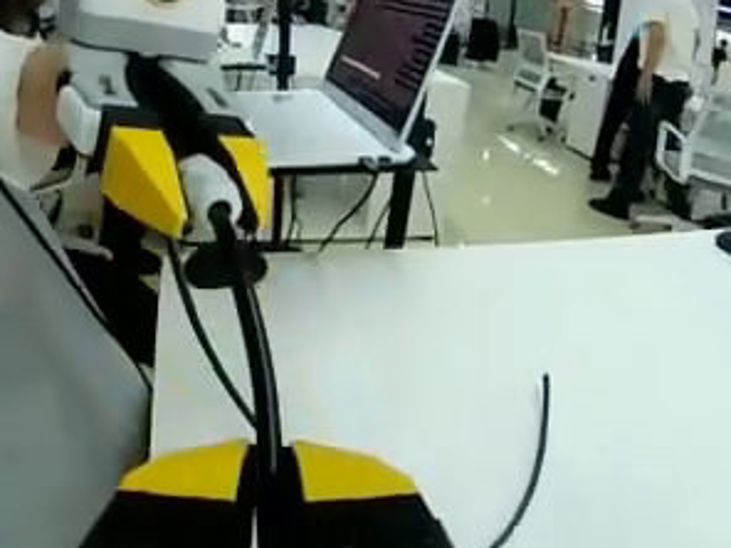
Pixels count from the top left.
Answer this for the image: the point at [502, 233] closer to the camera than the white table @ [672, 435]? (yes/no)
No
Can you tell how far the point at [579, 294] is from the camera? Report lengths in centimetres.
Close to 68.0 centimetres.
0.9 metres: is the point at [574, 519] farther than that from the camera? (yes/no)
No
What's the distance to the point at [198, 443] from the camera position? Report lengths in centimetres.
Looks like 39.5 centimetres.
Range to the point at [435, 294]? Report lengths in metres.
I'd say 0.641 metres.
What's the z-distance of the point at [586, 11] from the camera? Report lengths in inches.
I'd estimate 187.6 inches.
